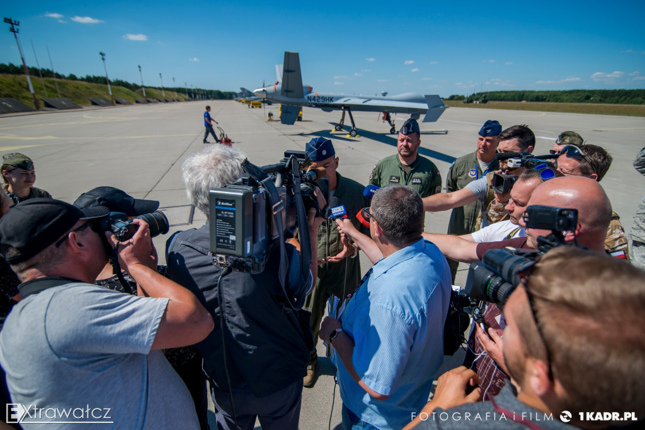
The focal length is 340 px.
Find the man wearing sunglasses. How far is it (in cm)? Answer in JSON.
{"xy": [594, 170], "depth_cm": 181.8}
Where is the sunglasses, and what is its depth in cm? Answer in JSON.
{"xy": [74, 231], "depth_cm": 92.6}
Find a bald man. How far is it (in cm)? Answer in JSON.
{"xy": [552, 198], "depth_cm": 105.8}
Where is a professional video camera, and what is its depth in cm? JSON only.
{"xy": [265, 212], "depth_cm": 90.0}
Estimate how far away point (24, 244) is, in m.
0.854
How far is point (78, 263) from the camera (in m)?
0.931
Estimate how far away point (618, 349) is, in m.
0.552
